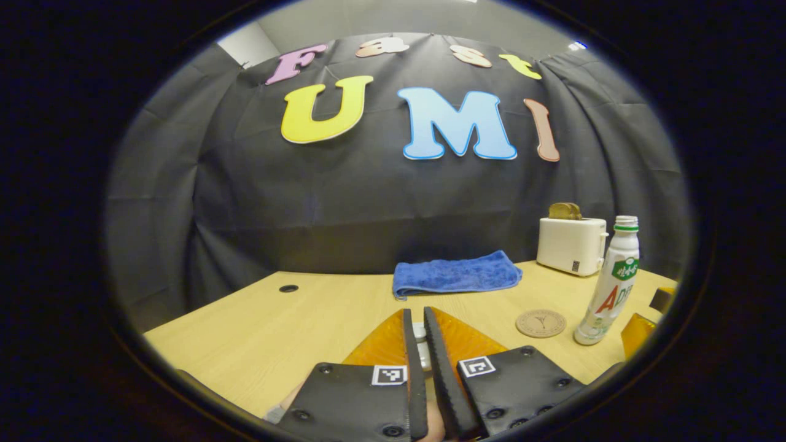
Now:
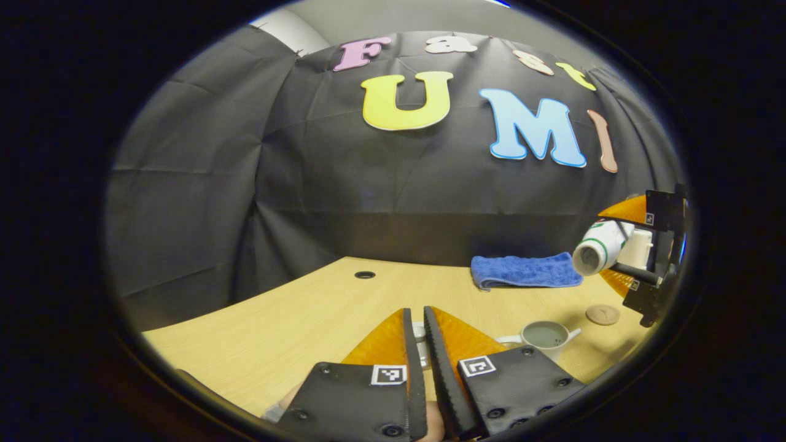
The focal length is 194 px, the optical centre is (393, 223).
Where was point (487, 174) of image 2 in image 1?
[402, 178]
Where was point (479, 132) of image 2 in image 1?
[395, 134]
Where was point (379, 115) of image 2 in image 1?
[295, 128]
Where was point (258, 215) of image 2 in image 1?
[198, 236]
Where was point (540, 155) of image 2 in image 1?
[460, 151]
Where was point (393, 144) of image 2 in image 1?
[308, 156]
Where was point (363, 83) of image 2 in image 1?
[287, 96]
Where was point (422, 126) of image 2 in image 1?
[333, 135]
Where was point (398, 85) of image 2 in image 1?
[318, 94]
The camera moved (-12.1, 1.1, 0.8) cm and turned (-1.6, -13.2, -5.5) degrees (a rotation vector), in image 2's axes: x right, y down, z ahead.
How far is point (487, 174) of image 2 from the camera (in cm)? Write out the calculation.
Same point in image 1: (402, 178)
Lens distortion: too large to triangulate
Depth by eye ≈ 52.7 cm
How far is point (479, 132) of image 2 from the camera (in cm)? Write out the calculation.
Same point in image 1: (395, 134)
Lens distortion: too large to triangulate
Depth by eye ≈ 52.1 cm
